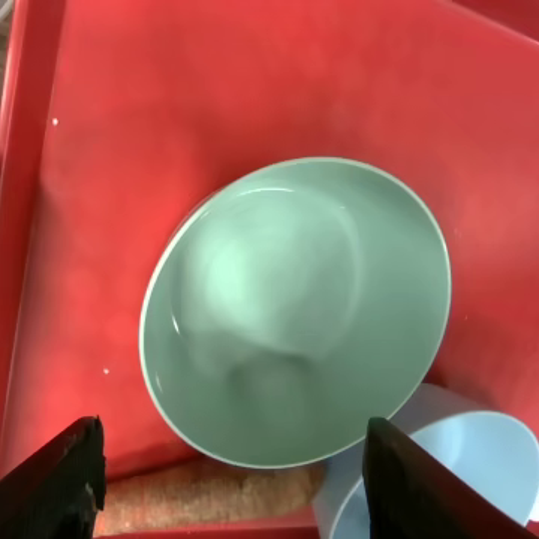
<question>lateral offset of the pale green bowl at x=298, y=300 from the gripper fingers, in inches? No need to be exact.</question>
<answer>The lateral offset of the pale green bowl at x=298, y=300 from the gripper fingertips is 1 in to the right.</answer>
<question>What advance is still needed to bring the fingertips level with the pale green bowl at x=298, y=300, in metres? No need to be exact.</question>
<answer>The axial distance from the jaws to the pale green bowl at x=298, y=300 is 0.12 m.</answer>
